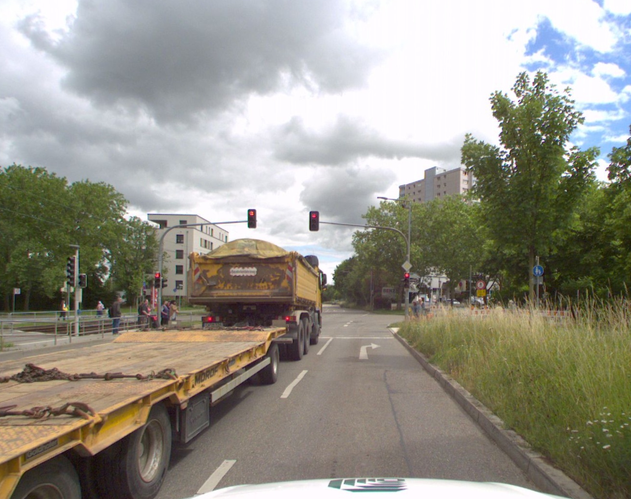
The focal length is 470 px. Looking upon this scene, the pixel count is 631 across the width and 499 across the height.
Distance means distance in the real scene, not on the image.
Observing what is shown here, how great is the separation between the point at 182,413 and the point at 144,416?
0.95m

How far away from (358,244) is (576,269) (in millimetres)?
35923

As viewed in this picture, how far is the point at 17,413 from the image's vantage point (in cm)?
279

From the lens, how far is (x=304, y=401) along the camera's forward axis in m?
7.07

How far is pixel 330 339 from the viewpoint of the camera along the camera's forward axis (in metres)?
19.1

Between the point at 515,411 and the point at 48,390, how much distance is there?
4432 mm

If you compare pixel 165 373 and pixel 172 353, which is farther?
pixel 172 353

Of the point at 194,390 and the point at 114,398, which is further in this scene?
the point at 194,390

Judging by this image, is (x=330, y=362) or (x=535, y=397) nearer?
(x=535, y=397)

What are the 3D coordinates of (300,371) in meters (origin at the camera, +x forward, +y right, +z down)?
(10.17, -0.30, 2.66)

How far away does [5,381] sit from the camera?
153 inches

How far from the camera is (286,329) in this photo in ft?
32.1

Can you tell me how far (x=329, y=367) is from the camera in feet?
35.2

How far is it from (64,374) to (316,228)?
21314 millimetres

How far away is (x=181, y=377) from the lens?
4.11m

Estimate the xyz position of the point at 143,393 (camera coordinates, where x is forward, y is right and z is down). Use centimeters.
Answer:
(341, -122, 102)

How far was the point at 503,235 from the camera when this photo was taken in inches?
457

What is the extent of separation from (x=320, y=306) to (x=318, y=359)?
5391 mm

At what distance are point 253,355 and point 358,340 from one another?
39.9 feet

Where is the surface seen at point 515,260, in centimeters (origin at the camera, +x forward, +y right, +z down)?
(2995, 1325, 74)

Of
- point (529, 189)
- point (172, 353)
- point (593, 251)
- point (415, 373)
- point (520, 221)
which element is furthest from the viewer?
point (593, 251)

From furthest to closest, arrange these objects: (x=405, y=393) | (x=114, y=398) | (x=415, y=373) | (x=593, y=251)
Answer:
(x=593, y=251), (x=415, y=373), (x=405, y=393), (x=114, y=398)

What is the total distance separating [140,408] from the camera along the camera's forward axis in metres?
3.41
